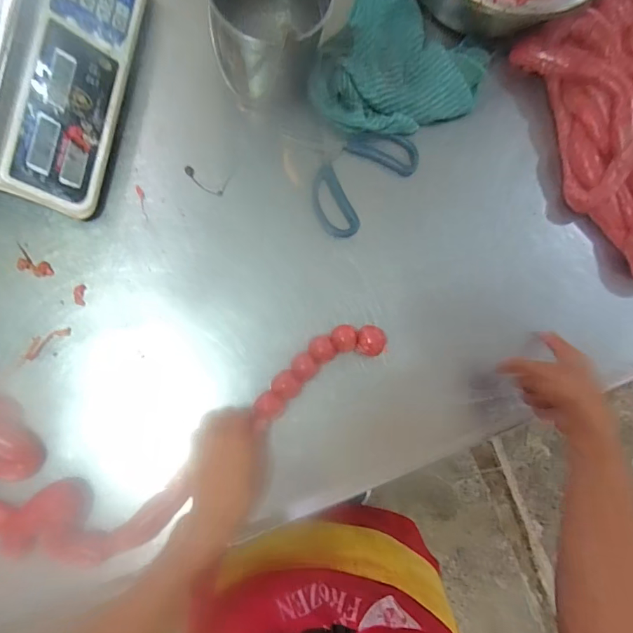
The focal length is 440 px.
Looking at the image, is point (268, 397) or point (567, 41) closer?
point (268, 397)

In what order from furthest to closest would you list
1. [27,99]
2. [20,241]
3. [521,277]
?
[521,277]
[20,241]
[27,99]

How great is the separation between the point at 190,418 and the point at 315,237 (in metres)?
0.283

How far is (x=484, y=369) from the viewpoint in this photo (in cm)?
59.9

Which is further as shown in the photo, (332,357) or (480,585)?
(480,585)

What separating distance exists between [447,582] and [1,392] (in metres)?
1.373

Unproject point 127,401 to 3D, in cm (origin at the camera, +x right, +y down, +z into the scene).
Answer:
(-23.5, 10.7, 52.6)

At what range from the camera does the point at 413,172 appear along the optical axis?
61.1 cm

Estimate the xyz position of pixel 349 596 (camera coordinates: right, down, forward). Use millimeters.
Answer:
(32, 281, 411)

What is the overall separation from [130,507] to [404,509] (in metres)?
1.066

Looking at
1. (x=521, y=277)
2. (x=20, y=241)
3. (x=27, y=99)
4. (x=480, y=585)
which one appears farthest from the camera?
(x=480, y=585)

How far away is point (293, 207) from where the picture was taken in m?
0.593

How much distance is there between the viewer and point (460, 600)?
1.314m

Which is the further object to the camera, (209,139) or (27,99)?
(209,139)

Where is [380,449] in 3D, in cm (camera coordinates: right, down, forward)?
(8.1, 17.3, 54.8)

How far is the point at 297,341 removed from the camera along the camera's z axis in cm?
56.7

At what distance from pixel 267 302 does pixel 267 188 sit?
149mm

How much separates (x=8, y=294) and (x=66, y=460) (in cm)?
21.4

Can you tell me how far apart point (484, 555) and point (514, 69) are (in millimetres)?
1324

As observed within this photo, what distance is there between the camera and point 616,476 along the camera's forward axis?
0.393m

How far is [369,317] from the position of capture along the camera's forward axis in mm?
582

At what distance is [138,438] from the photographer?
52.0 cm

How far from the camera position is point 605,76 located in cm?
60.7
